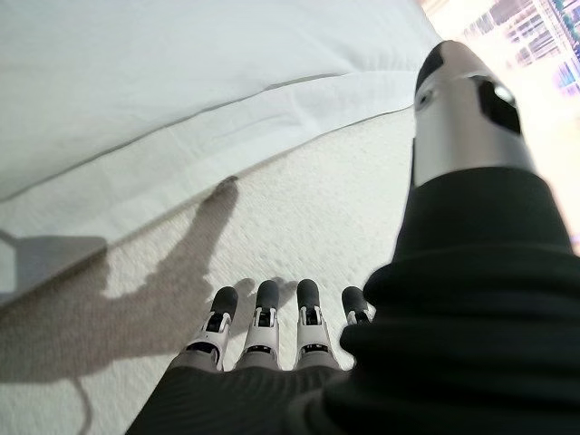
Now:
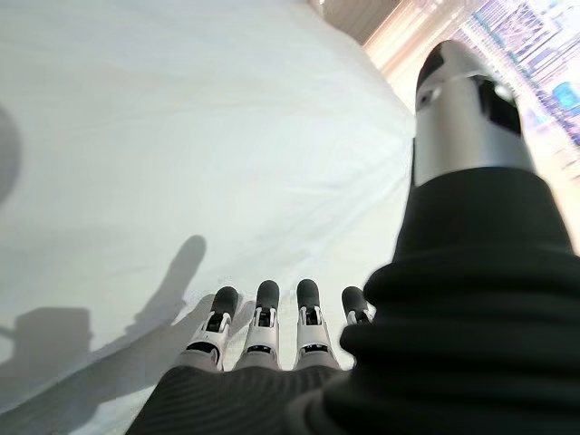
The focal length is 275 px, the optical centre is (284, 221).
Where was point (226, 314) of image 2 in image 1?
on the gripper
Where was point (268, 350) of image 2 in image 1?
on the gripper
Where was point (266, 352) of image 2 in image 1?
on the gripper
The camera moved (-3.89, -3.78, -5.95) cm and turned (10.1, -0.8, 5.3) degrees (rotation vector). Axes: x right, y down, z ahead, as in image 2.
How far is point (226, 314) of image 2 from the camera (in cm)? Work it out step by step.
Match in image 1: it moves with the camera, so can't triangulate
Depth ≈ 11.7 cm
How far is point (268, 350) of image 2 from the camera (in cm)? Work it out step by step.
Match in image 1: it moves with the camera, so can't triangulate
Depth ≈ 10.2 cm
